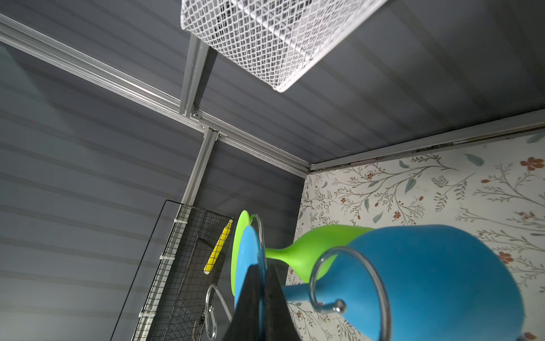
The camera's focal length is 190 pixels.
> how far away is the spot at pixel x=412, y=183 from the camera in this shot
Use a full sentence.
The picture puts the spot at pixel x=412, y=183 at a depth of 38.4 cm.
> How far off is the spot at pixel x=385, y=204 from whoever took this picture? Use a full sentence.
From the lens, the spot at pixel x=385, y=204 is about 41.8 cm away.
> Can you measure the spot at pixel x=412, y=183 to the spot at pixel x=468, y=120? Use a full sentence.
In the real scene, the spot at pixel x=412, y=183 and the spot at pixel x=468, y=120 are separated by 13.6 cm, point to point.
